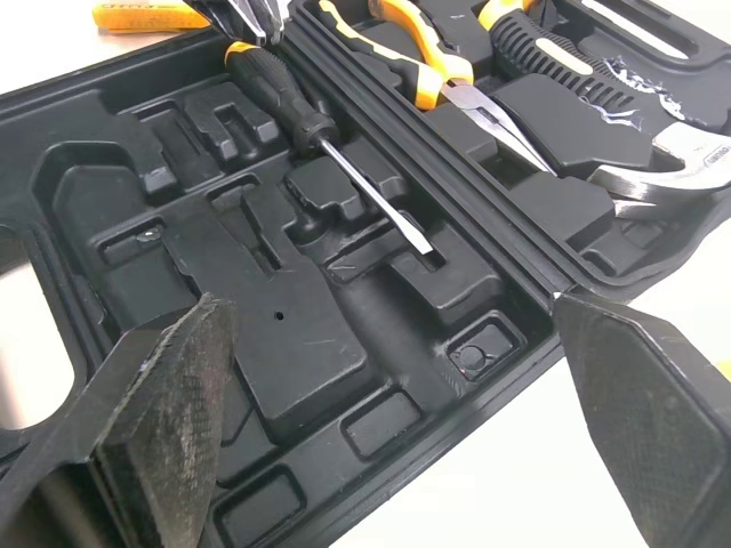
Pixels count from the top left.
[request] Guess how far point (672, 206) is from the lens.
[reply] Close to 194 millimetres.
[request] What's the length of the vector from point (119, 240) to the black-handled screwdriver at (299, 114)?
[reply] Somewhere around 97 millimetres.
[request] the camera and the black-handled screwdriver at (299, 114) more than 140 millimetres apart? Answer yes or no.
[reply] Yes
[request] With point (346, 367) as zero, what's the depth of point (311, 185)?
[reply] Point (311, 185) is 38 millimetres farther back.
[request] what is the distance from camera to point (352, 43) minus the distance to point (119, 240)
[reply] 44 millimetres.
